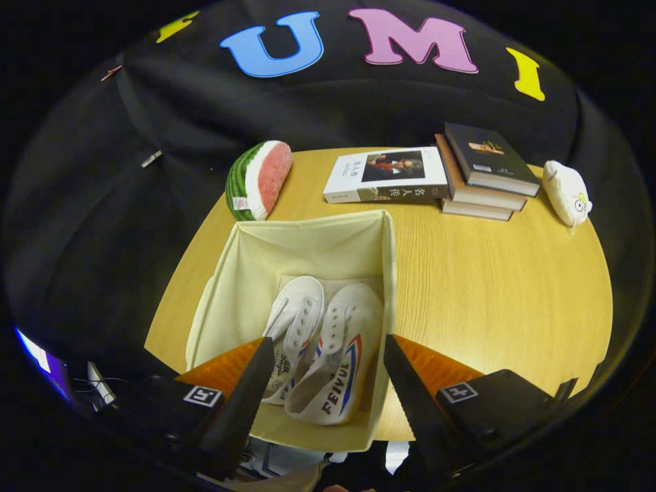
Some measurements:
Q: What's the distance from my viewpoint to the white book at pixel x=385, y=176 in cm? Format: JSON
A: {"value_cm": 43}
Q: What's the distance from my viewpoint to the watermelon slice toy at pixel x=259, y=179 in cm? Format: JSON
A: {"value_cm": 47}
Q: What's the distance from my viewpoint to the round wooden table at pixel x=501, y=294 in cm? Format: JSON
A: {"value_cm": 28}
